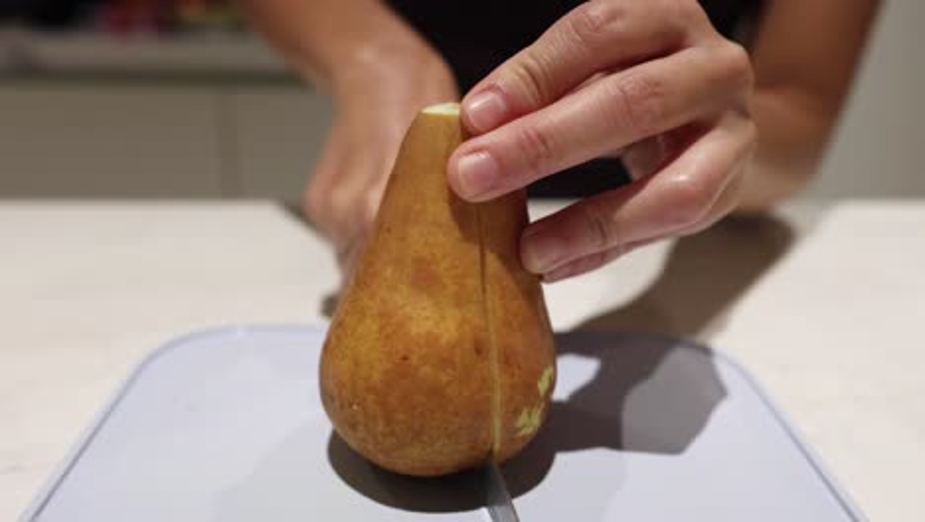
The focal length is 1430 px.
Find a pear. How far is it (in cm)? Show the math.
Position in the image: (439, 325)
Endpoints: (431, 475), (447, 103)
Size in the image = √((447 − 431)² + (475 − 103)²) = 372 px
Real size ≈ 11.3 cm
Depth = focal length × real size ÷ size in the image = 1430 × 11.3 ÷ 372 = 43.4 cm
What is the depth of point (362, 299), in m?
0.44
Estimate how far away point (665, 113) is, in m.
0.45
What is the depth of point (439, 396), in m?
0.43
